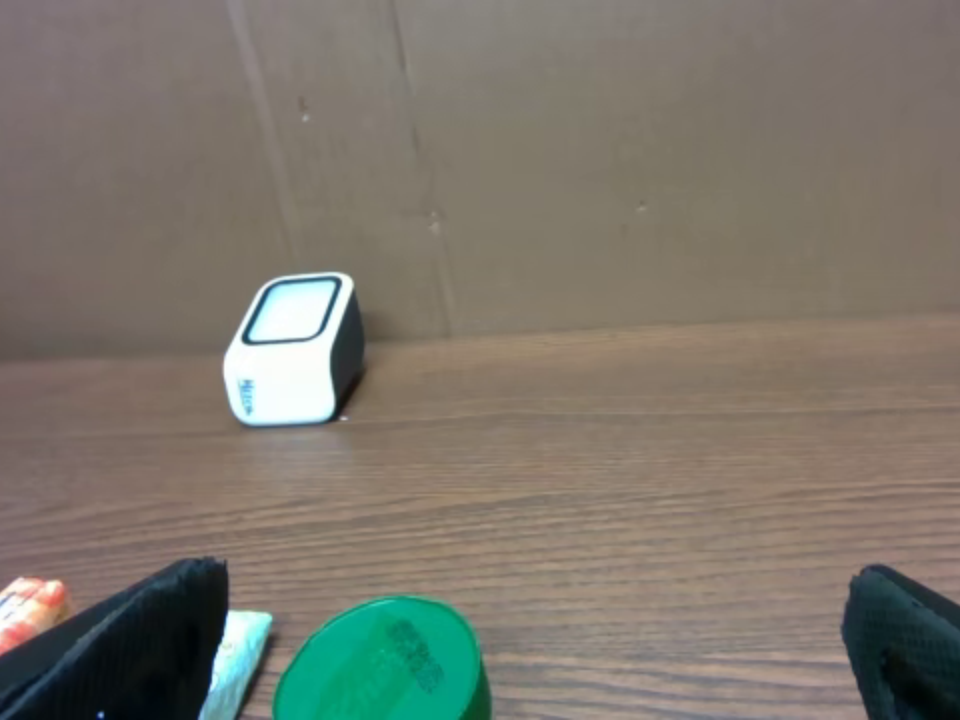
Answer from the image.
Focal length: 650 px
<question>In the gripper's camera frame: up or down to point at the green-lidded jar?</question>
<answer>Down</answer>
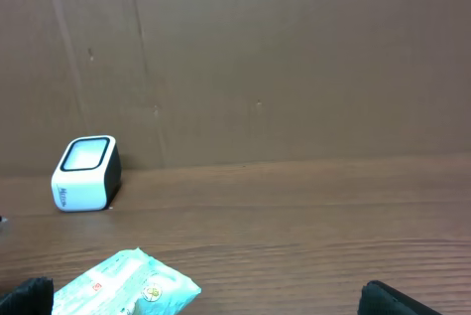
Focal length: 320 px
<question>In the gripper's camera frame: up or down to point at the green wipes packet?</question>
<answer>Down</answer>
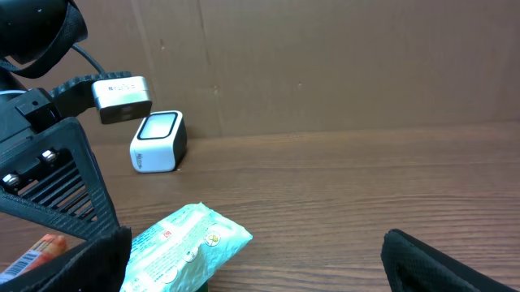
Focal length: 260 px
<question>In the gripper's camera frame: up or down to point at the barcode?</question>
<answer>Down</answer>
